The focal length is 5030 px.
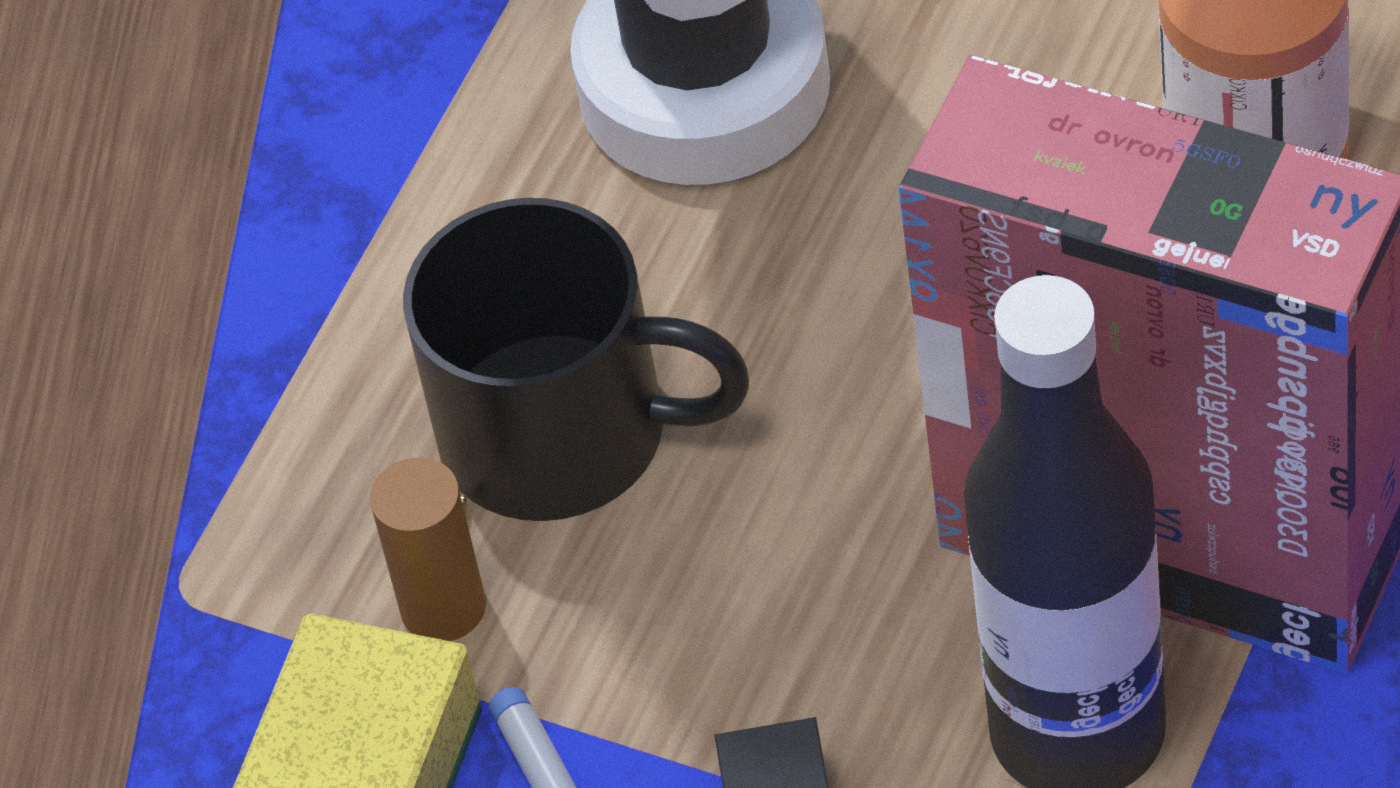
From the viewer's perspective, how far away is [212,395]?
182.8 centimetres

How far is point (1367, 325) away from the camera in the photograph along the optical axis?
62.01 inches

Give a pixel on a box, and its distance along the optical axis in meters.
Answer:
(1190, 333), 1.587 meters

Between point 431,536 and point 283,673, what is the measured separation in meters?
0.068

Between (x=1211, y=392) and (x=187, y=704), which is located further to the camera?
(x=187, y=704)

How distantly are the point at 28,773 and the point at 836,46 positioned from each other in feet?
3.519

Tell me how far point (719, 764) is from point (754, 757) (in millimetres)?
12

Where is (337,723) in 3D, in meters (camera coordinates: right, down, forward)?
(-0.122, 0.111, 1.689)

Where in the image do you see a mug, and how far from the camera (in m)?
(541, 320), 1.814 m

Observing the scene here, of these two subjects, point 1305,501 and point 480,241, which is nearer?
point 1305,501

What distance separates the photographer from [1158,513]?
1677 mm

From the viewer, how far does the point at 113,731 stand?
2.827 m

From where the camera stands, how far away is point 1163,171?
62.37 inches

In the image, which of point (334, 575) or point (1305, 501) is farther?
point (334, 575)

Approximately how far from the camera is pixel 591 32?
1.865m

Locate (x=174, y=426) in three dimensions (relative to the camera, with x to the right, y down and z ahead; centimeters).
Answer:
(-30.8, 1.9, 295.0)

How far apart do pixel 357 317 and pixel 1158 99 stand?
1.006 ft

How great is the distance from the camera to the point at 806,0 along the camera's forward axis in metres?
1.863

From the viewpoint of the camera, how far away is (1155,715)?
5.498ft
